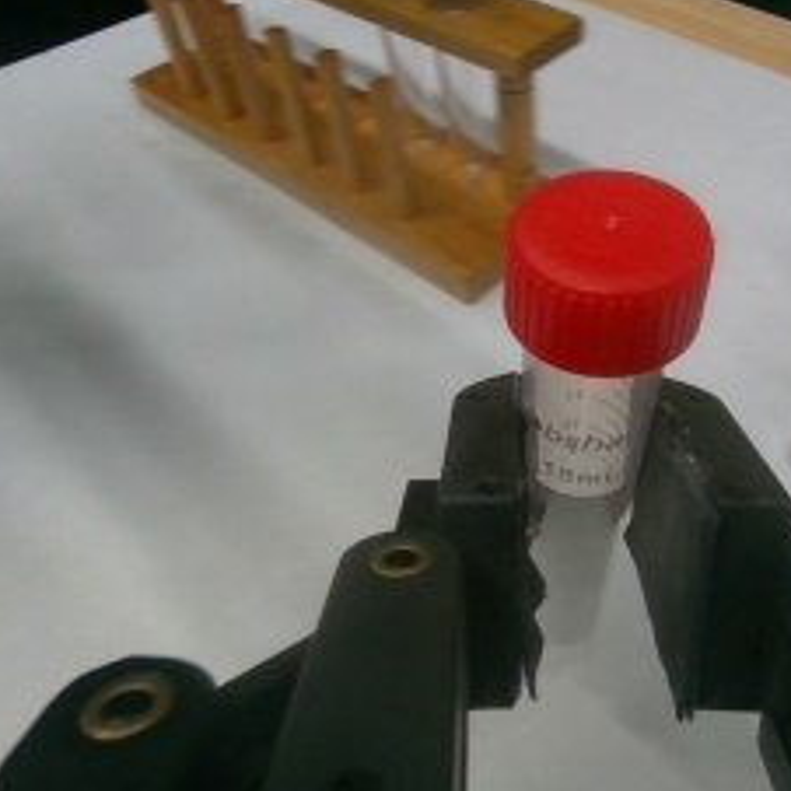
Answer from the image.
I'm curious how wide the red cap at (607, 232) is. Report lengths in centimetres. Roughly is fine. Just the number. 2
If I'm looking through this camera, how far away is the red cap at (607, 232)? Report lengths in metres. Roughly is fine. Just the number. 0.08
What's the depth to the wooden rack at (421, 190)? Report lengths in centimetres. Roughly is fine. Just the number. 31
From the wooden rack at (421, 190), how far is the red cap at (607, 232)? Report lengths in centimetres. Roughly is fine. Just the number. 25
